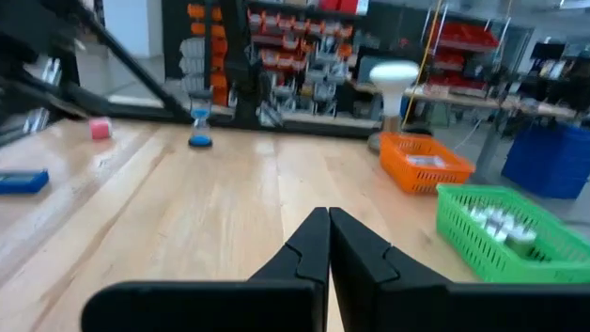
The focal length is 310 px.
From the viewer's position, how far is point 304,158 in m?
0.585

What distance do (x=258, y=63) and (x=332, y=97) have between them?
1.742 metres

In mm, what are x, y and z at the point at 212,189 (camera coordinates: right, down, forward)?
(-118, 34, 435)

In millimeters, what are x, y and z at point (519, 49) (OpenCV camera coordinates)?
(3332, -1733, 4450)

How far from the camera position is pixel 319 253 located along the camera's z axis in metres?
0.070

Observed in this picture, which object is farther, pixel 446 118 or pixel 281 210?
pixel 446 118

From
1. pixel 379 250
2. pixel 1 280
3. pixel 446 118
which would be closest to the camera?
pixel 379 250

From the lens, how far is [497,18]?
4.379 meters

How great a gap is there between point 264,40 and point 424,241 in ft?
6.976

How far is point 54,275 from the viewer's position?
26.4cm

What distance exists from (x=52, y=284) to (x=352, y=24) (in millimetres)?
2302

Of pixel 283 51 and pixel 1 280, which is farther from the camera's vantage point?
pixel 283 51

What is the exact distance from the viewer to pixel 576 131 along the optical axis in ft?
8.441

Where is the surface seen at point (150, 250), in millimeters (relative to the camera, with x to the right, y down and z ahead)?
(-146, 86, 307)

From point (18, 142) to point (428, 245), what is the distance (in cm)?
64.1

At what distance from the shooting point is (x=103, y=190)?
0.397 metres

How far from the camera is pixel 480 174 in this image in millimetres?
2927

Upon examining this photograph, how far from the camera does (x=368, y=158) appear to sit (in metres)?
0.627

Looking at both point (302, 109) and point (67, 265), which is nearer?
point (67, 265)

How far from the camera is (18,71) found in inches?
10.06

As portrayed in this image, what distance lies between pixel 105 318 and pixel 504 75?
12.099 ft

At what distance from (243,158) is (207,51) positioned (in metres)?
2.262

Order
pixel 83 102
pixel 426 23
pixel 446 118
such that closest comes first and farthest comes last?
pixel 83 102 < pixel 426 23 < pixel 446 118
